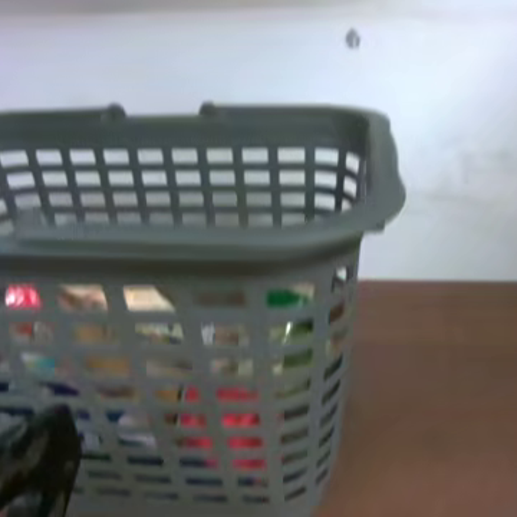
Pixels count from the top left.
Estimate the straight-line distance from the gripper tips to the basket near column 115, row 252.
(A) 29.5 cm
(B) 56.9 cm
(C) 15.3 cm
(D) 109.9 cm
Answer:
C
